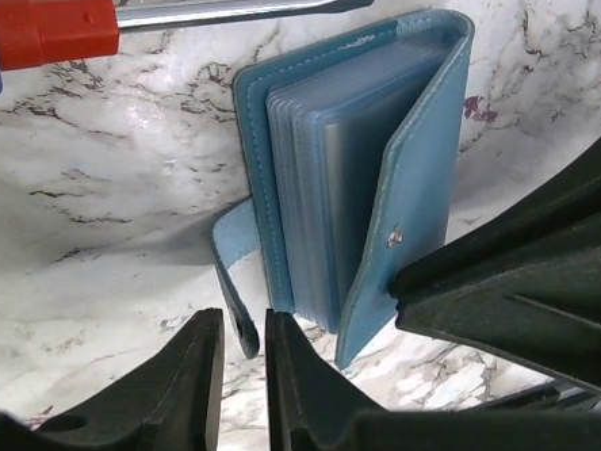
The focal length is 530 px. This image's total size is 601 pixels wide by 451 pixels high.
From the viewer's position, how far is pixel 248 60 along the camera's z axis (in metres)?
0.15

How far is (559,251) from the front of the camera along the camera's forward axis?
164 millimetres

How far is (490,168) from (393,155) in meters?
0.12

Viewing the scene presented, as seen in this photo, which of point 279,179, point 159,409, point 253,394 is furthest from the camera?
point 253,394

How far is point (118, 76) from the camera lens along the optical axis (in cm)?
13.3

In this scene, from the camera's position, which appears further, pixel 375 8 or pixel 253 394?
pixel 253 394

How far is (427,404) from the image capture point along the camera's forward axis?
34.9cm

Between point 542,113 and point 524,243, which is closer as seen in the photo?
point 524,243

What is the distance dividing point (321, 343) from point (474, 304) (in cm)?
8.8

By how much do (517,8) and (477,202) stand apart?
0.283 ft

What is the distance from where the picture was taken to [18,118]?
0.12 metres

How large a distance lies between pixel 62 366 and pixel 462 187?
179mm

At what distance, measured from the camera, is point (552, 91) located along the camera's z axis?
0.796 feet

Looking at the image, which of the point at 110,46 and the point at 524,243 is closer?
the point at 110,46

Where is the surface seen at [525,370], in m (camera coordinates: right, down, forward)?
(0.175, 0.113, 0.417)

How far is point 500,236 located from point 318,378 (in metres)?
0.11

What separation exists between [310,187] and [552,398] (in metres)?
0.42

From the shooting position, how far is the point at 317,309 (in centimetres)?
18.8

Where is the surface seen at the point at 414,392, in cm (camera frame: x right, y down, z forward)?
(7.1, 10.3, 32.8)

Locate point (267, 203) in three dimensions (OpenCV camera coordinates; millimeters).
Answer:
(-11, -7, 172)

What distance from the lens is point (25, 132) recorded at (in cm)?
12.7

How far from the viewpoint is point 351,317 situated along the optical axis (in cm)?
17.0

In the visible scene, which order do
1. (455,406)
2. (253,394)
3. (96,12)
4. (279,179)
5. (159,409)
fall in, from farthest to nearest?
(455,406) > (253,394) > (279,179) > (96,12) > (159,409)
